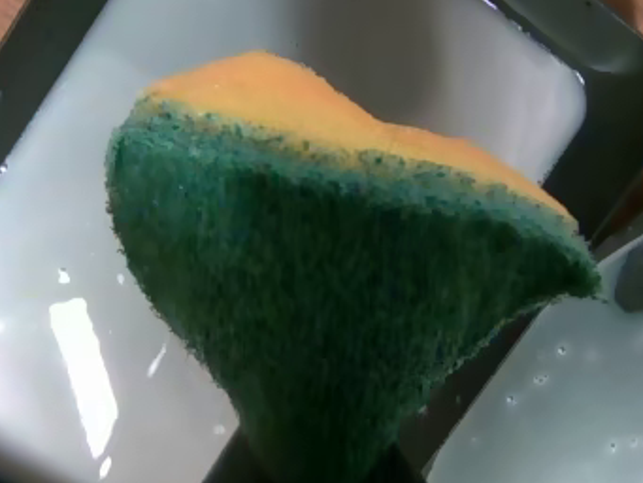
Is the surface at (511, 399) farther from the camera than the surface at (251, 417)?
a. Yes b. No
a
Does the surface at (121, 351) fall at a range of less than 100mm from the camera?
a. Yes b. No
b
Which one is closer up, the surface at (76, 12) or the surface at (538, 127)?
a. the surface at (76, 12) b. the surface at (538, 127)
a
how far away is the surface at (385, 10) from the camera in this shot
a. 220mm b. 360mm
a
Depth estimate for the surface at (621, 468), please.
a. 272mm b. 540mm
a
